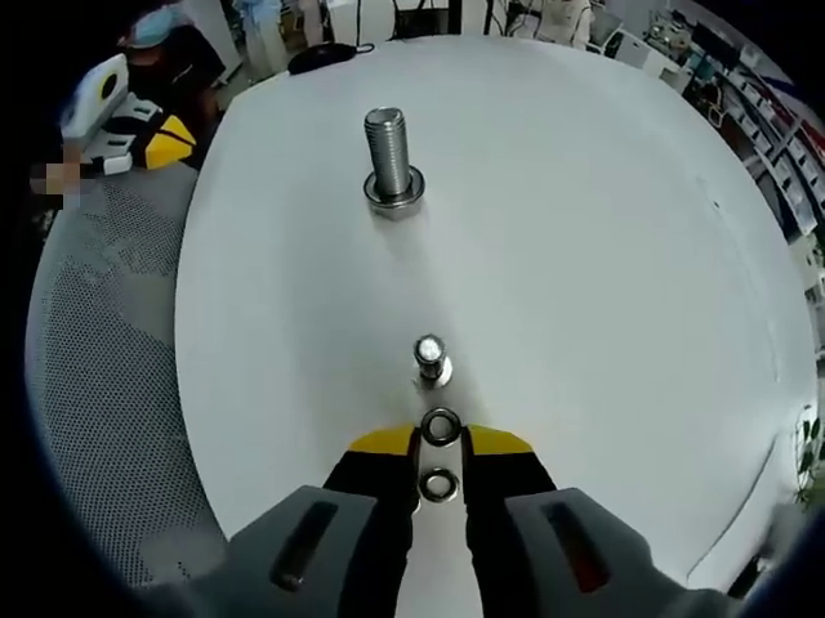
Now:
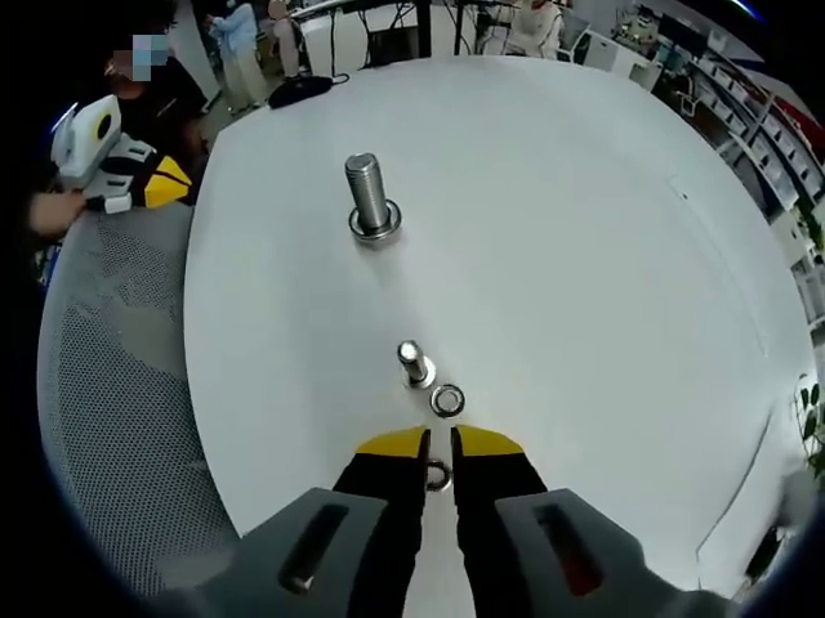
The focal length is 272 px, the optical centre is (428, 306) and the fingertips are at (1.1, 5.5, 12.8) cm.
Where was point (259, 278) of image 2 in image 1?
[261, 246]
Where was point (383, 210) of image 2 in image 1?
[405, 176]
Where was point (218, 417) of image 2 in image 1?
[205, 396]
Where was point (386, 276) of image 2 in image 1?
[402, 251]
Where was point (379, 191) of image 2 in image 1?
[402, 153]
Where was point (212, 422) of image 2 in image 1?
[196, 400]
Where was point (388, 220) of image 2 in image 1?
[409, 188]
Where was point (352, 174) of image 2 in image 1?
[372, 129]
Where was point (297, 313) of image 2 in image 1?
[298, 287]
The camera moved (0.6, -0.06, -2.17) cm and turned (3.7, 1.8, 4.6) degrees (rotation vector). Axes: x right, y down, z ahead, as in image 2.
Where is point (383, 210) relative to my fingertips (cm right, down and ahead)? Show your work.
Match in image 1: (405, 176)
Lens distortion: too large to triangulate
Depth ≈ 16.6 cm
Right of the camera ≈ -2.9 cm
Down from the camera ≈ -6.2 cm
From the fingertips = (right, down, depth) - fingertips = (-2.9, -6.2, 16.6) - (1.1, 5.5, 12.8) = (-4.0, -11.7, 3.8) cm
Would the fingertips close on that exact spot? no
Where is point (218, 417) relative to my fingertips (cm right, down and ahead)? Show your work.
Match in image 1: (205, 396)
Lens distortion: large, but it has little effect on this depth
Without the rotation = (205, 396) rotated by (-3.7, -1.8, -4.6) degrees = (193, 438)
Parallax in x = 193 - 218 = -25 px
Pixels from centre = 193 - 428 = -235 px
Depth = (focal length × move right - pixels from centre × move ahead) / parallax = (272 × 0.6 - (-235) × (-2.17)) / (-25) = (163.2 - 509.95) / (-25) = -346.75 / (-25) = 13.9 cm
Right of the camera ≈ -15.1 cm
Down from the camera ≈ 8.0 cm
From the fingertips = (right, down, depth) - fingertips = (-15.1, 8.0, 13.9) - (1.1, 5.5, 12.8) = (-16.2, 2.5, 1.1) cm
Would the fingertips close on that exact spot? no
